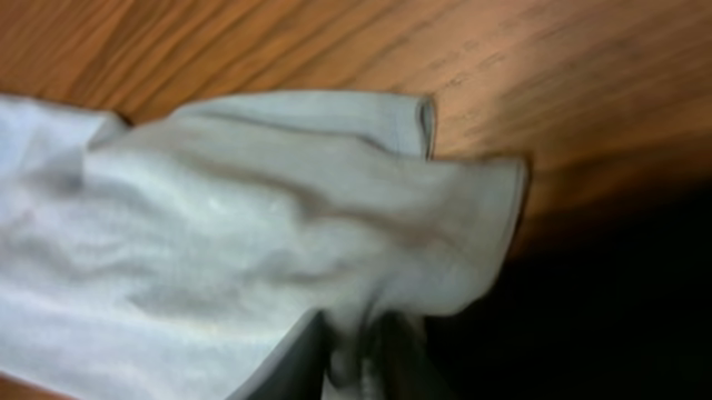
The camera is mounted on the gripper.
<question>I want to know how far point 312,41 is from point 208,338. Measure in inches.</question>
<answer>4.5</answer>
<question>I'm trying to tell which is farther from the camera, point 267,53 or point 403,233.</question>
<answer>point 267,53</answer>
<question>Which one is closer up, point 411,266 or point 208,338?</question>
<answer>point 411,266</answer>
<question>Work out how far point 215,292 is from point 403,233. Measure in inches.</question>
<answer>3.0</answer>
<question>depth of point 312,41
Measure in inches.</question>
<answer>4.9</answer>
